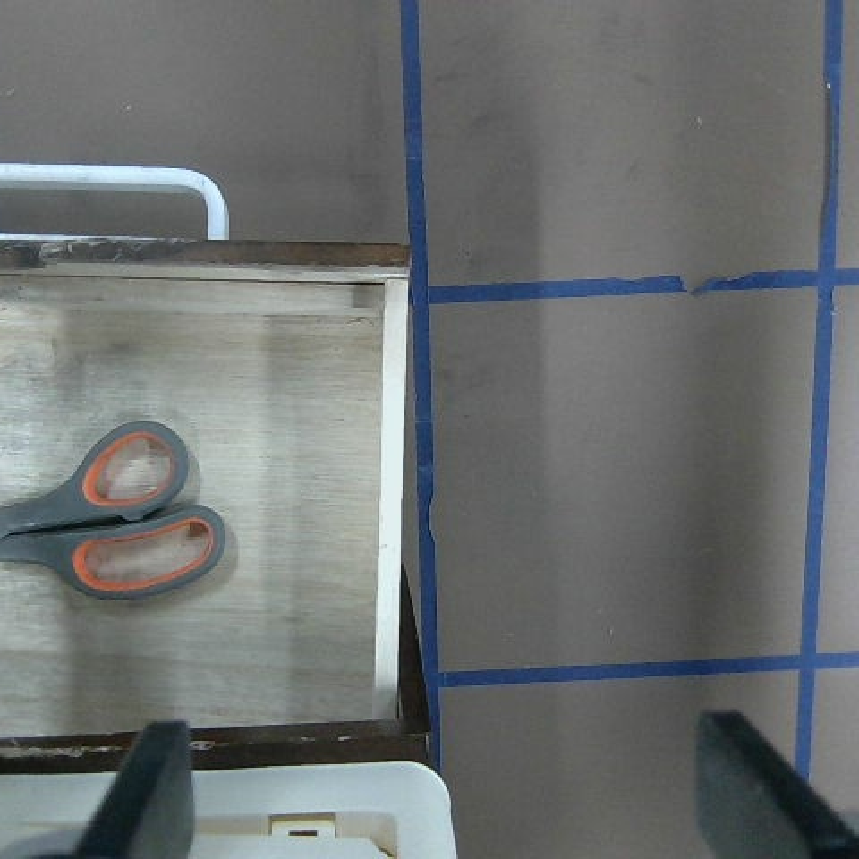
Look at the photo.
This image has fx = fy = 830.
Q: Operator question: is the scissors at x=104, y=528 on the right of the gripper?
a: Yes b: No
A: b
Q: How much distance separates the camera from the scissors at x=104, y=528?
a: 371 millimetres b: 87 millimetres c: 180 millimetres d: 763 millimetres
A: a
